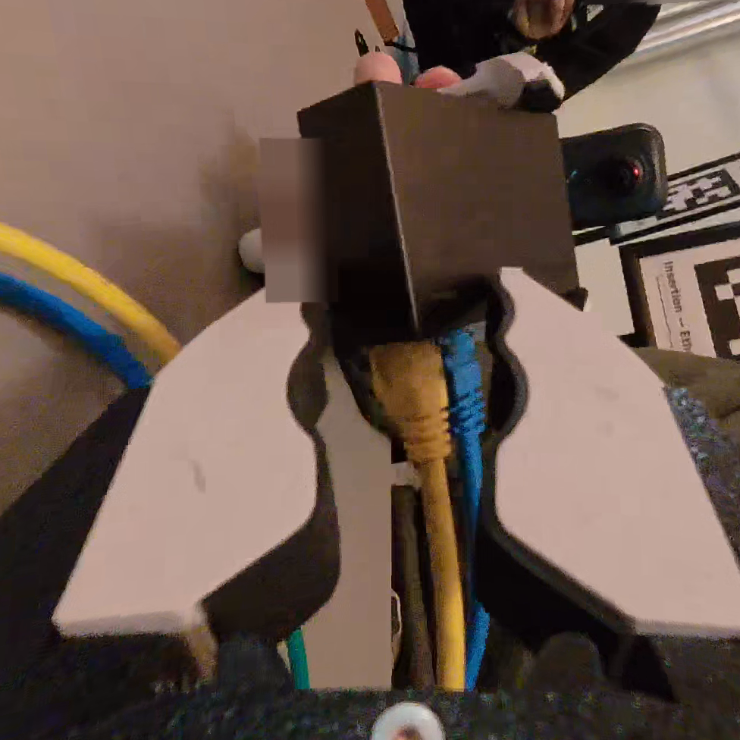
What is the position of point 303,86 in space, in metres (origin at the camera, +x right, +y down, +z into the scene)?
(-0.040, -0.179, 0.372)

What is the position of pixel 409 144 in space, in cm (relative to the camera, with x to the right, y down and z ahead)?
(0.9, -4.7, 12.2)

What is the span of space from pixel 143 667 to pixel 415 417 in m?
0.08

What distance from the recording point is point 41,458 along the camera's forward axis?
16.5cm

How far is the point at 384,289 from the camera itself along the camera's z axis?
124 mm

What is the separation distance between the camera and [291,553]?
0.07 meters

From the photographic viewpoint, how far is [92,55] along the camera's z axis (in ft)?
0.67

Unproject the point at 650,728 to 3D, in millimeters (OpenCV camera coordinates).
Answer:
(23, 29, 51)

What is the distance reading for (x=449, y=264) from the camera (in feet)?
0.43

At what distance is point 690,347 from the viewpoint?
759 millimetres

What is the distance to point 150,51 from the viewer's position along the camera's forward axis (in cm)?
23.5

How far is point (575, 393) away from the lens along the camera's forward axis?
0.293 feet

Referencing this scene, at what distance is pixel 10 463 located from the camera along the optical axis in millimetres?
157
